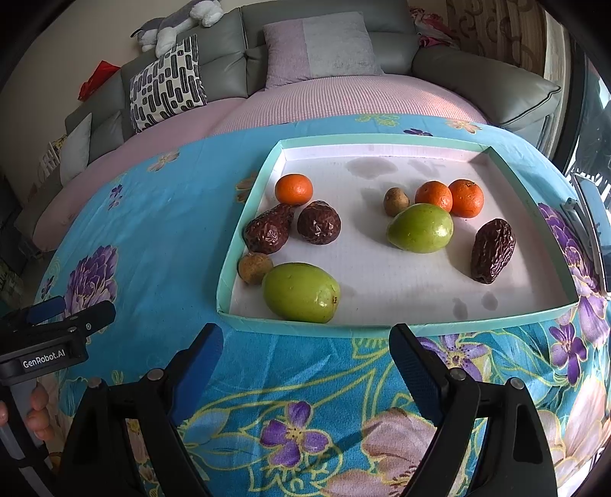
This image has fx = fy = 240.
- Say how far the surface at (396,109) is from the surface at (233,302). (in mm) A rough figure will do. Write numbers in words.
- Four hundred ninety-six millimetres
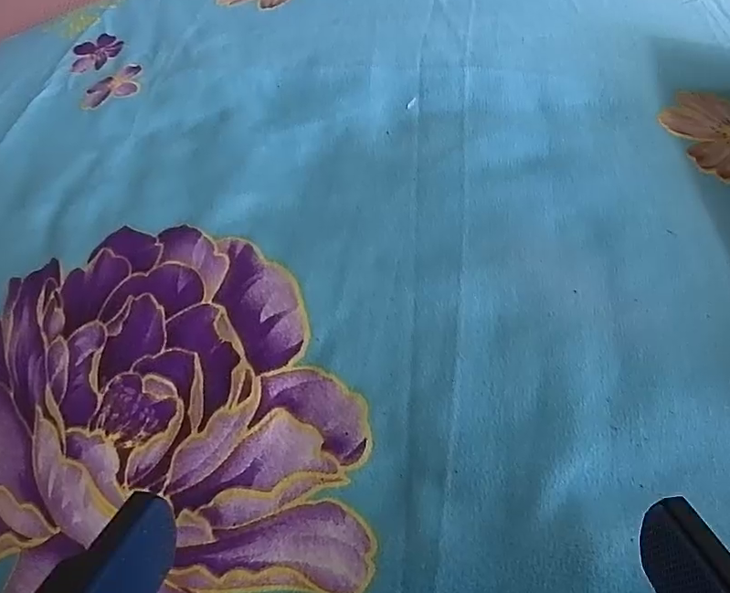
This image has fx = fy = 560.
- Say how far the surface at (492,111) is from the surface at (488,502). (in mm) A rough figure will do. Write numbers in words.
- One hundred eighty-one millimetres
